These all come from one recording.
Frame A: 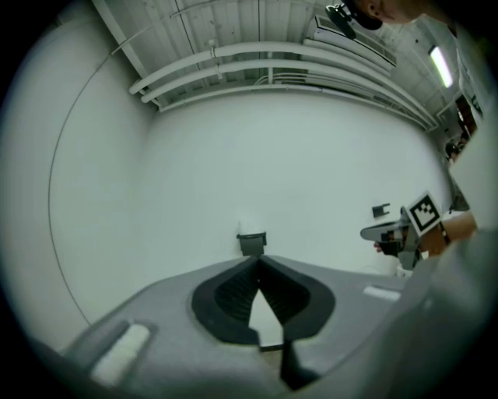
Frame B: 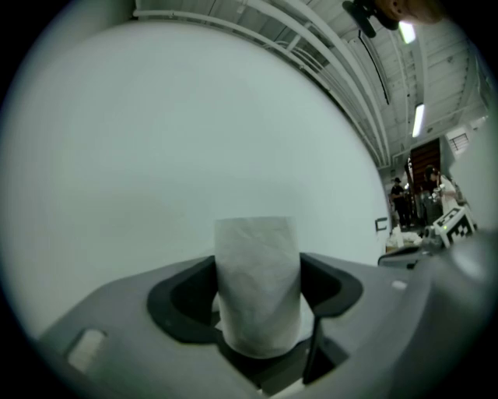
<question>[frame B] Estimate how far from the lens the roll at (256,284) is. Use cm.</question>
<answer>7.9</answer>
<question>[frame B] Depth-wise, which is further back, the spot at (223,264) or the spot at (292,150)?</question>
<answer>spot at (292,150)</answer>
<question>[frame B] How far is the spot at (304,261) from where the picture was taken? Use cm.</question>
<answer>8.9</answer>
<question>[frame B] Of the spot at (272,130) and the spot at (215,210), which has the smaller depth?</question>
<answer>spot at (215,210)</answer>
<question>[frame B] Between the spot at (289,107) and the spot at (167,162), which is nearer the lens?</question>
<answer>spot at (167,162)</answer>
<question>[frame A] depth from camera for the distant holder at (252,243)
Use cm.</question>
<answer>71.8</answer>
